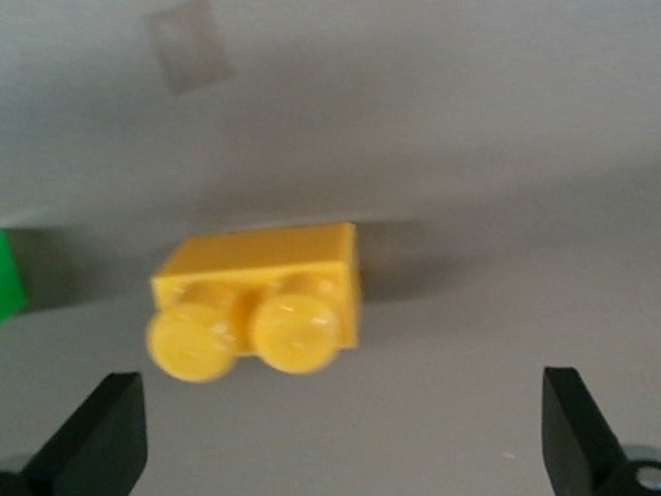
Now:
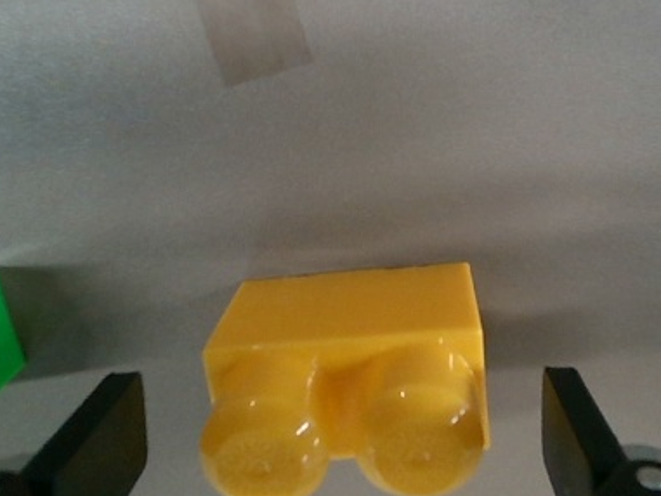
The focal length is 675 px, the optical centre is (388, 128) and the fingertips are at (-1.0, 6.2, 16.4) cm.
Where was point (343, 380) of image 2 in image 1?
[251, 299]
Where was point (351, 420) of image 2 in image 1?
[255, 326]
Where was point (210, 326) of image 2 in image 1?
[159, 265]
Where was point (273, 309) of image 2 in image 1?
[204, 253]
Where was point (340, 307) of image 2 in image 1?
[253, 252]
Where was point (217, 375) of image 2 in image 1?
[161, 296]
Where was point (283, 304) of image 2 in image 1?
[213, 251]
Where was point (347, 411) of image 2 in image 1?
[253, 320]
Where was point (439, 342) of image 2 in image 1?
[314, 271]
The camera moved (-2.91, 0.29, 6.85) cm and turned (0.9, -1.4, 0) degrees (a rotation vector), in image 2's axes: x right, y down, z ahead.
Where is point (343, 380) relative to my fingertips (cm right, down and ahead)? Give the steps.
Same point in image 1: (251, 299)
Lens distortion: small
Without the rotation = (251, 299) rotated by (-0.9, 1.4, 0) degrees = (268, 310)
Shift in x = 268 - 343 = -75 px
Pixels from centre = 268 - 388 = -120 px
Depth = (focal length * move right - pixels from centre * move ahead) / shift = (675 * (-2.91) - (-120) * 6.85) / (-75) = (-1964.25 - (-822)) / (-75) = -1142.25 / (-75) = 15.2 cm
Right of the camera = (x - centre x) * depth / focal length = (343 - 388) * 15.2 / 675 = -1.0 cm
Down from the camera = (y - centre y) * depth / focal length = (380 - 128) * 15.2 / 675 = 5.7 cm
Offset = (right, down, depth) - fingertips = (-1.0, 5.7, 15.2) - (-1.0, 6.2, 16.4) = (0.0, -0.5, -1.2) cm
Would closing now pinch that exact spot? yes
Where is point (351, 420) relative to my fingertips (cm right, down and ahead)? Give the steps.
Same point in image 1: (255, 326)
Lens distortion: small
Without the rotation = (255, 326) rotated by (-0.9, 1.4, 0) degrees = (271, 337)
Shift in y = 337 - 420 = -83 px
Pixels from centre = 337 - 128 = 209 px
Depth = (focal length * move down - pixels from centre * move ahead) / shift = (675 * 0.29 - 209 * 6.85) / (-83) = (195.75 - 1431.65) / (-83) = -1235.9 / (-83) = 14.9 cm
Right of the camera = (x - centre x) * depth / focal length = (351 - 388) * 14.9 / 675 = -0.8 cm
Down from the camera = (y - centre y) * depth / focal length = (420 - 128) * 14.9 / 675 = 6.4 cm
Offset = (right, down, depth) - fingertips = (-0.8, 6.4, 14.9) - (-1.0, 6.2, 16.4) = (0.2, 0.2, -1.5) cm
Would closing now pinch that exact spot? yes
